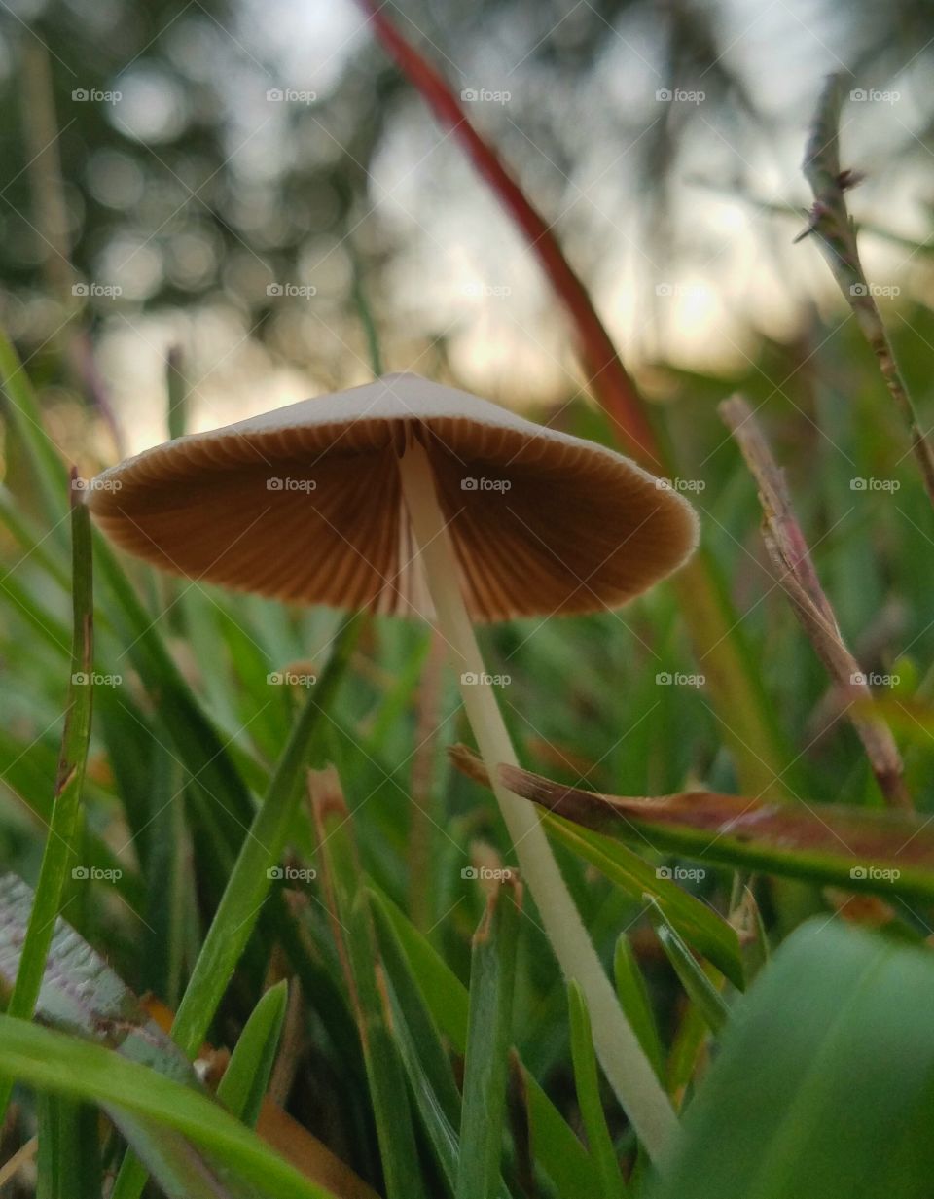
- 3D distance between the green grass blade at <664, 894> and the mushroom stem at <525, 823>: 0.7 cm
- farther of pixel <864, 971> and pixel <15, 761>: pixel <15, 761>
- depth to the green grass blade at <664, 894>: 5.7 cm
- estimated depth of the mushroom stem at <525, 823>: 5.9 cm
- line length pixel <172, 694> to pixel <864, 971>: 4.4 cm
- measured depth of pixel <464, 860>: 7.4 cm
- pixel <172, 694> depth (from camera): 7.1 cm
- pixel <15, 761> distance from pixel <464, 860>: 2.8 cm
